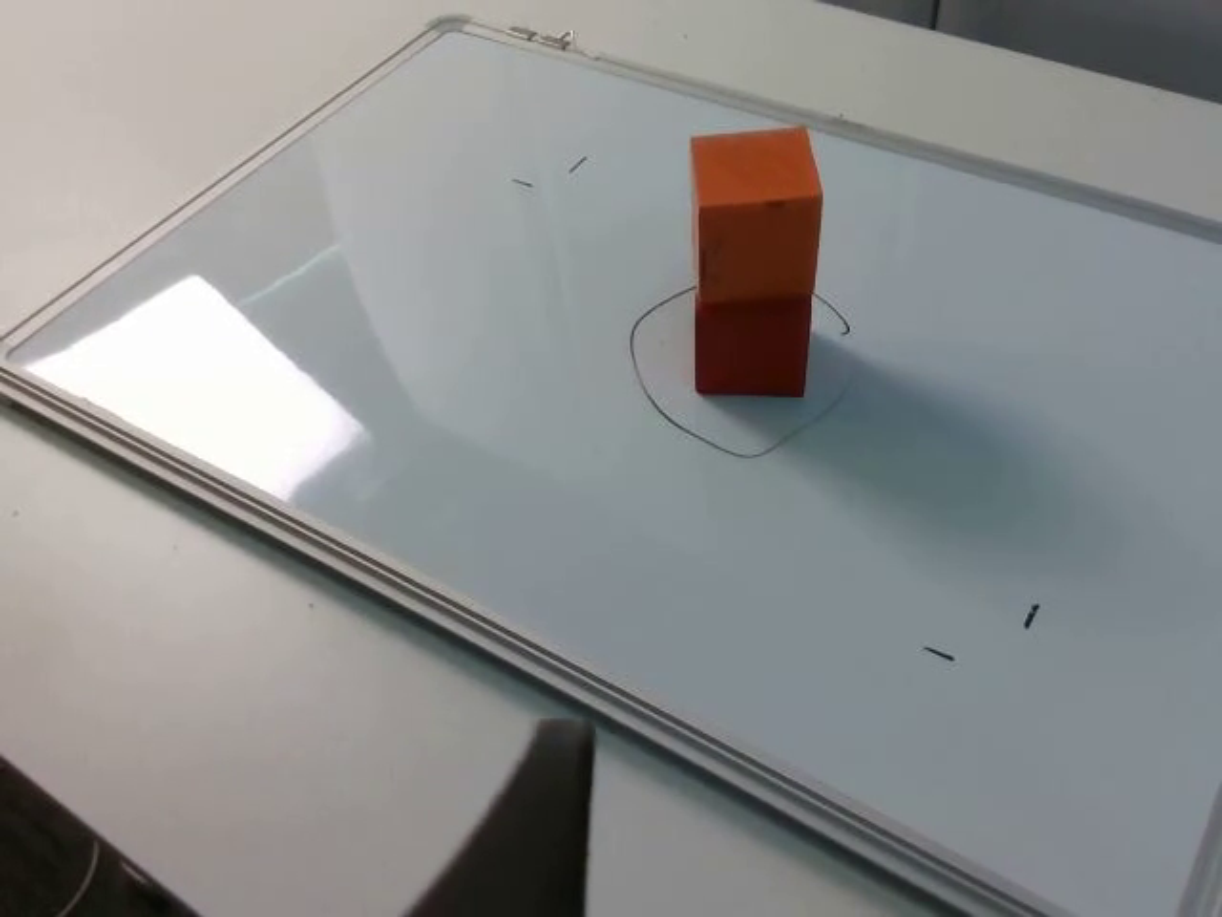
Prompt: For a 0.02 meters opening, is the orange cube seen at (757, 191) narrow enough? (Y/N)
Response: N

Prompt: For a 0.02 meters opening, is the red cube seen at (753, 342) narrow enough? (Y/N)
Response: N

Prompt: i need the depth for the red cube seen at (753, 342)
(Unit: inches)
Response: About 19.9 inches

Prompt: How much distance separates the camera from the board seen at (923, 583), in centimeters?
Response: About 45.9 centimeters

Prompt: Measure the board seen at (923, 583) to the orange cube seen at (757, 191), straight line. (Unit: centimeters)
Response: About 16.7 centimeters

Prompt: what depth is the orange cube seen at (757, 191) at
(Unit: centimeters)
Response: About 45.8 centimeters

